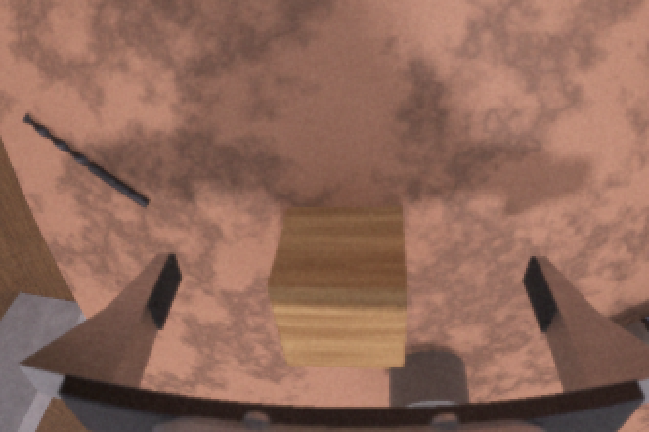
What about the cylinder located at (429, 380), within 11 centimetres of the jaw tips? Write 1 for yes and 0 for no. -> 1
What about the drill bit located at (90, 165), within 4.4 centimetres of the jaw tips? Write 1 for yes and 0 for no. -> 0
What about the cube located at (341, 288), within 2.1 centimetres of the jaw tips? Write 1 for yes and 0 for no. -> 1
